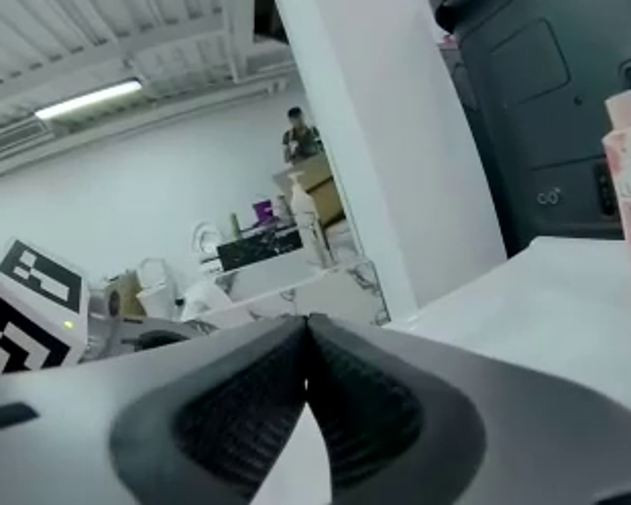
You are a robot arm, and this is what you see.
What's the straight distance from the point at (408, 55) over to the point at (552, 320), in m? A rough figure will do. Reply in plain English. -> The distance separating the point at (408, 55) and the point at (552, 320) is roughly 0.52 m.
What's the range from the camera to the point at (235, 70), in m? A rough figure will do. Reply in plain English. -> Along the camera's viewing axis, the point at (235, 70) is 3.08 m out.
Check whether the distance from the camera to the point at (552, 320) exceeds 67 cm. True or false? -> false
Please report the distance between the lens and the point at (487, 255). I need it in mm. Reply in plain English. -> From where the picture was taken, the point at (487, 255) is about 605 mm away.
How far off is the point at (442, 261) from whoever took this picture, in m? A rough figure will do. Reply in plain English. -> The point at (442, 261) appears at a camera distance of 0.58 m.
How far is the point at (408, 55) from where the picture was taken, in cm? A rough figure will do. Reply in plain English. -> Seen from the camera, the point at (408, 55) lies at a depth of 52 cm.
